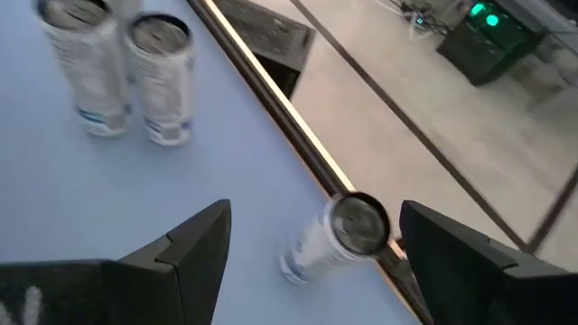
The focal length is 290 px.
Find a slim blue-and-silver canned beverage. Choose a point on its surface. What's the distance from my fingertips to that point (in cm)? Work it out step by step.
Where the fingertips would meet: pixel (321, 212), depth ≈ 10.9 cm
Slim blue-and-silver canned beverage: pixel (344, 237), depth ≈ 22.4 cm
Ahead = object depth - fingertip depth = 22.4 - 10.9 = 11.5 cm
Right of the fingertips ≈ 2.9 cm
Down from the fingertips ≈ 3.9 cm
Straight-line distance = √(ahead² + right² + down²) = √(11.5² + 2.9² + 3.9²) = 12.5 cm
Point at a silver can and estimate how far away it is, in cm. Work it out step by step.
Location: (77, 21)
Edges: (64, 73), (119, 50)
Size in the image = √((119 - 64)² + (73 - 50)²) = 60 px
Actual size ≈ 5.4 cm
Depth = focal length · actual size / size in the image = 290 · 5.4 / 60 = 26.1 cm
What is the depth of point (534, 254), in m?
1.588
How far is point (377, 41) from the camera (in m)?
2.191
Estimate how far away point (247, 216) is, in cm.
36.8
